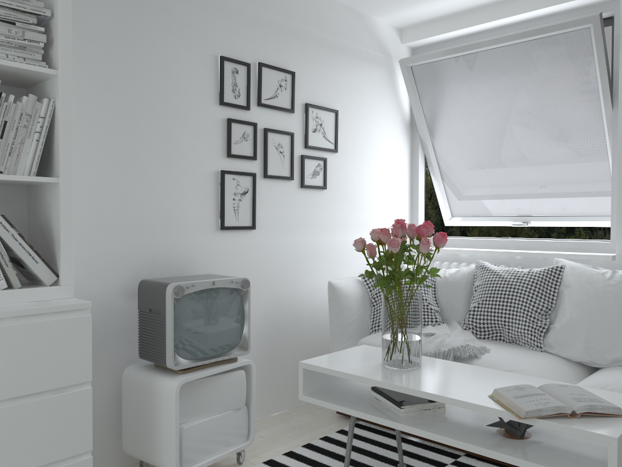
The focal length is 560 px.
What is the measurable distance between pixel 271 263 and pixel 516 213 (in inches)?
76.3

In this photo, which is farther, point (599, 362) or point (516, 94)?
point (516, 94)

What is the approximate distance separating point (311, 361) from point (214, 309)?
466mm

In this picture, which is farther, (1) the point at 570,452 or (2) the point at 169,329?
(2) the point at 169,329

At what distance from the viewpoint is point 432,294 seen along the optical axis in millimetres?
3302

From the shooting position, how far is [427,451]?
2672 mm

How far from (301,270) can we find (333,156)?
76 cm

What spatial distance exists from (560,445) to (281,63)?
2.35m

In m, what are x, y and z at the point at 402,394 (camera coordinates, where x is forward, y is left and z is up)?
(2.21, -0.36, -0.64)

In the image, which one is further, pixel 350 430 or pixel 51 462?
pixel 350 430

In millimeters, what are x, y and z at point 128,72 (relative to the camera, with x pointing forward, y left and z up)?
(2483, 814, 714)

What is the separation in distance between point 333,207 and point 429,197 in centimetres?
566

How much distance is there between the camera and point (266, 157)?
308 cm

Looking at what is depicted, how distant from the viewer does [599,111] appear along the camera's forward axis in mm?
3329

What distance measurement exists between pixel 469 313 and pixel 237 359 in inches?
54.5

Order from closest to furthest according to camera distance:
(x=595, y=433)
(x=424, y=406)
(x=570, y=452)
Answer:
1. (x=595, y=433)
2. (x=570, y=452)
3. (x=424, y=406)

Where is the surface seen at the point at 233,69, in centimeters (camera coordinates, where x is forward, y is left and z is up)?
(291, 40, 85)

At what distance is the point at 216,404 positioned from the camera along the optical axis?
7.87 ft

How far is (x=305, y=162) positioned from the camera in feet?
10.9

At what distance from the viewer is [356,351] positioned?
252 cm

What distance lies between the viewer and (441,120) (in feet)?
13.1

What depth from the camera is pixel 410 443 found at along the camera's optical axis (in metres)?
2.77

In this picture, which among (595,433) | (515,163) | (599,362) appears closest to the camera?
(595,433)
